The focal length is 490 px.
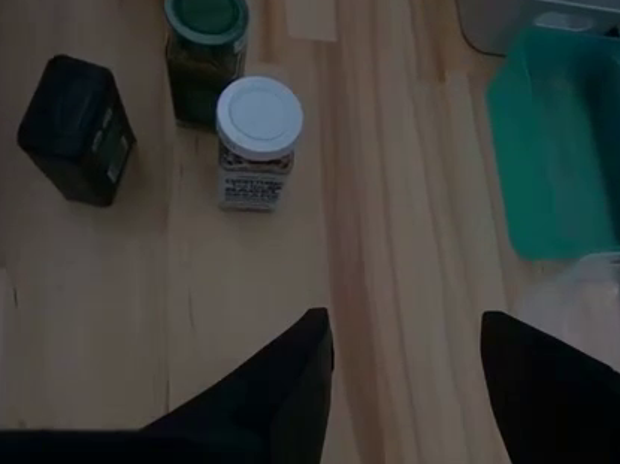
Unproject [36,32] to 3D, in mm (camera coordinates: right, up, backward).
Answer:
(-189, 139, -366)

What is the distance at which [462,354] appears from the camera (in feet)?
1.181

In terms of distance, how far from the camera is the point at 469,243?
0.387 m

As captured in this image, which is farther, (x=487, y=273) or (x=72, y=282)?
(x=487, y=273)

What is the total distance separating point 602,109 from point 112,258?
1.421 feet

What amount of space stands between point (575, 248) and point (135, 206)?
312mm

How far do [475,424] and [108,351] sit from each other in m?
0.259

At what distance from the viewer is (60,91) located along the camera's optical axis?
271 mm

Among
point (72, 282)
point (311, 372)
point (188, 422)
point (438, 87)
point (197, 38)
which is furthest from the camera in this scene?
point (438, 87)

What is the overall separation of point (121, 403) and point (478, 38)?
405 millimetres

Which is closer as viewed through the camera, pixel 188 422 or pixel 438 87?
pixel 188 422

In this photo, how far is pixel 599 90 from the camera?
42.9 centimetres

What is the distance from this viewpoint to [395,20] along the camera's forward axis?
433 millimetres

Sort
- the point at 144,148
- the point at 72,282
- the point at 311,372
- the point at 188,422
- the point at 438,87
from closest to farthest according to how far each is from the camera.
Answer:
the point at 188,422 → the point at 311,372 → the point at 72,282 → the point at 144,148 → the point at 438,87

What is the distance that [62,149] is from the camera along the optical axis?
10.46 inches

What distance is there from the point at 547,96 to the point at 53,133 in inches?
16.00

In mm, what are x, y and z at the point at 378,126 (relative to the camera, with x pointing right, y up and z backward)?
(57, 87, -399)

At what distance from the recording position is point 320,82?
0.400 m

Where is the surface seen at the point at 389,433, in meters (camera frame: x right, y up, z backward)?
(0.056, -0.142, -0.334)

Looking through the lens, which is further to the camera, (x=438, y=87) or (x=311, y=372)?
(x=438, y=87)

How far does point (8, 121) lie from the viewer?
0.345 m

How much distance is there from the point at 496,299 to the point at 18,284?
1.097 ft

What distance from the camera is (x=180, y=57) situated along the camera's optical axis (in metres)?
0.286
